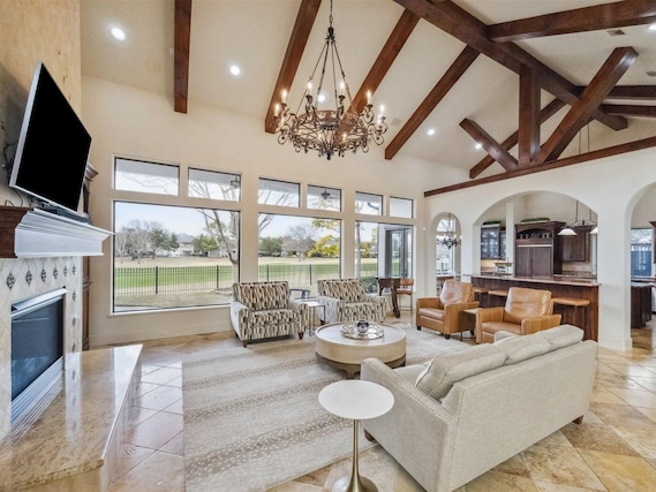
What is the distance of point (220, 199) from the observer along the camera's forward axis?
223 inches

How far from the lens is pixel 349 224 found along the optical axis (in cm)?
685

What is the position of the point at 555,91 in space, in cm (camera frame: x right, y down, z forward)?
(418, -284, 554)

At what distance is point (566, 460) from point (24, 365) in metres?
3.81

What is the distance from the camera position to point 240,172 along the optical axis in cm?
577

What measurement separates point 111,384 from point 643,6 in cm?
636

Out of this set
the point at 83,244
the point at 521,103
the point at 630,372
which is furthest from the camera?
the point at 521,103

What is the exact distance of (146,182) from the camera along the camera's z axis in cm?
518

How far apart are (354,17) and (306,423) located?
17.3 ft

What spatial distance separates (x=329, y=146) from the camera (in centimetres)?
374

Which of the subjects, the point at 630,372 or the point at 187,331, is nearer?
the point at 630,372

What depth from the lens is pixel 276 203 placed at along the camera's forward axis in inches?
241

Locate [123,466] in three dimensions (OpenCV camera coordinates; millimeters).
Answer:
(-1343, 1454, 2123)

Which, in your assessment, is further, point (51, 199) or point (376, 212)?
point (376, 212)

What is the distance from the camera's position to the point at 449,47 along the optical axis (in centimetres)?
528

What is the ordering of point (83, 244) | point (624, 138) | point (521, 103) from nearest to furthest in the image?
point (83, 244) < point (521, 103) < point (624, 138)

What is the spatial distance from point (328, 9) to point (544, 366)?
496 centimetres

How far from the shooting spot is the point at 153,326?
16.8 ft

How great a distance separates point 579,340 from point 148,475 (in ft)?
10.5

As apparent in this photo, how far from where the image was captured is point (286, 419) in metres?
2.64

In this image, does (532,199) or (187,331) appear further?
(532,199)

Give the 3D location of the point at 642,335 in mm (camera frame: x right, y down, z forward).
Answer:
(5464, 1557, 5168)

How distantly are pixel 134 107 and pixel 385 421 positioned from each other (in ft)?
18.5
